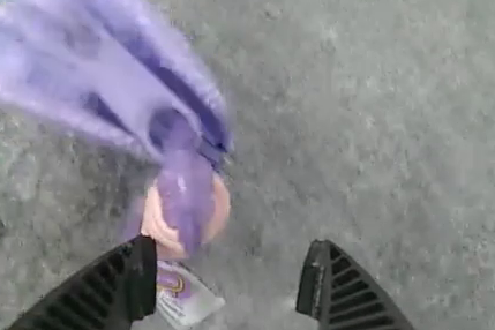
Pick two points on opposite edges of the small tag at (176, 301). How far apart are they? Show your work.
True span ≈ 2.5 cm
Endpoints: (164, 316), (197, 277)
Span in the image = √((197 - 164)² + (316 - 277)²) = 51 px
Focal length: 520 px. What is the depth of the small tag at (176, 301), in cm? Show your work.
Distance from the camera = focal length · true span / span in the image = 520 · 2.5 / 51 = 25.5 cm
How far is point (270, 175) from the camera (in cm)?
28.6
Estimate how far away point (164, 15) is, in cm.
30.9
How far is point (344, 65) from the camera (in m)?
0.309
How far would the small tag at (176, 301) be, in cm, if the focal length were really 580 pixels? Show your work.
Distance from the camera = focal length · true span / span in the image = 580 · 2.5 / 51 = 28.4 cm
